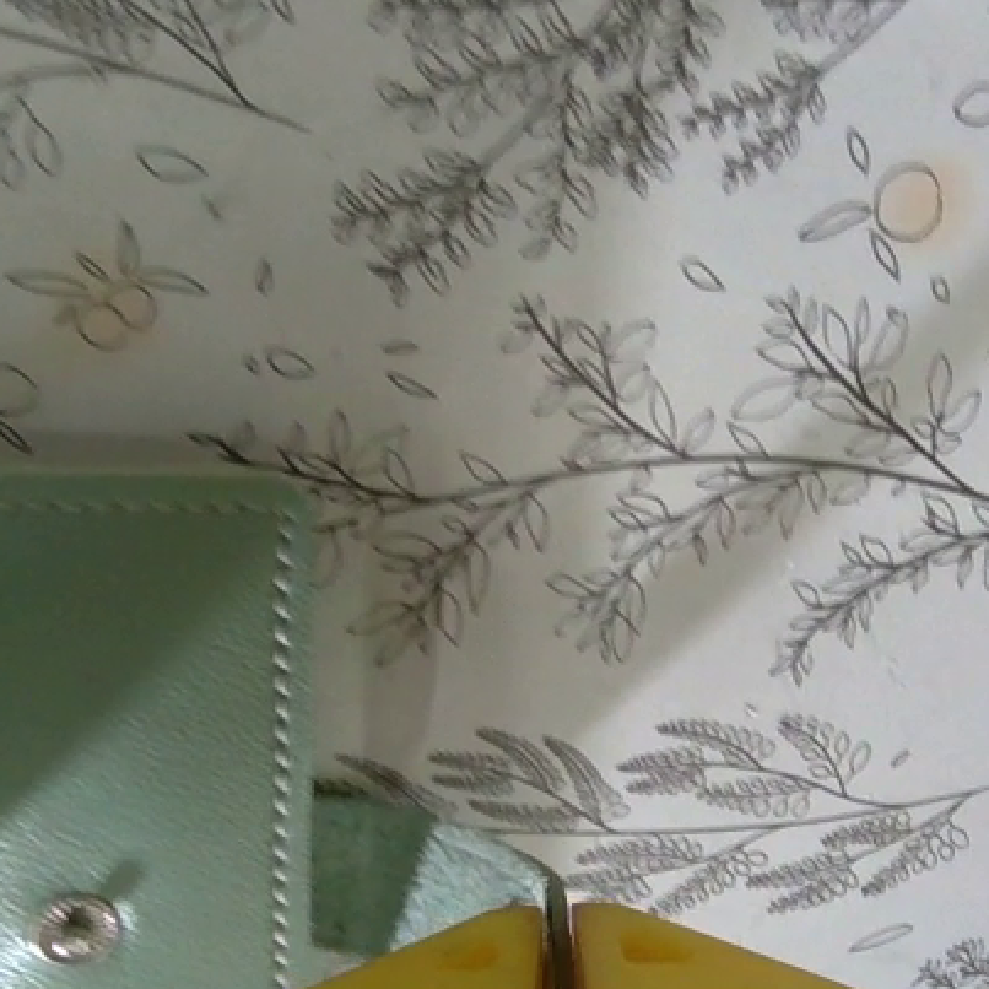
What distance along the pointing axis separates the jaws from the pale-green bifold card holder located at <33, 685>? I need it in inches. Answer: 0.6 inches
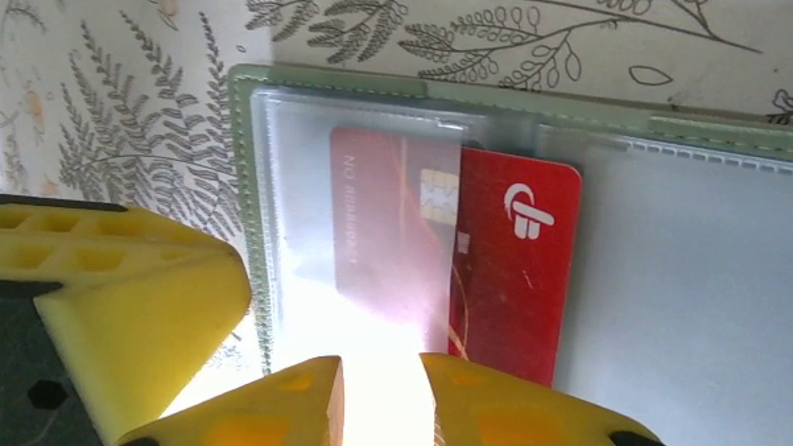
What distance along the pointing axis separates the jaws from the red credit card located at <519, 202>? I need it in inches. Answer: 0.6 inches
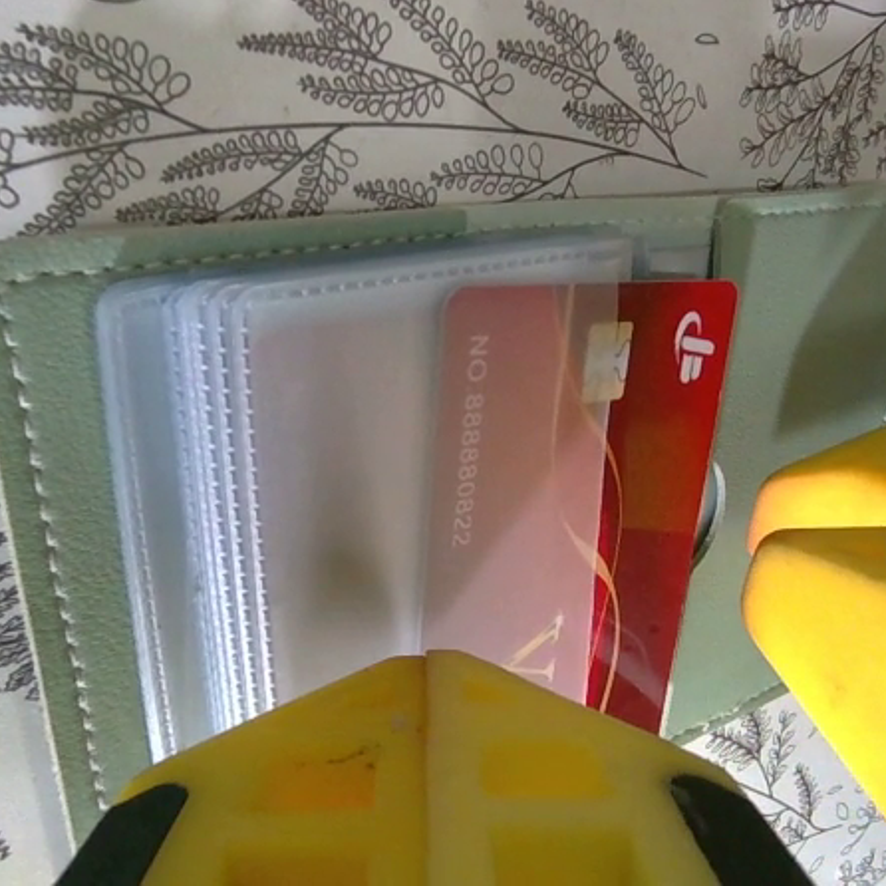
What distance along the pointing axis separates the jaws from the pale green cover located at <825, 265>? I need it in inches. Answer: 2.4 inches
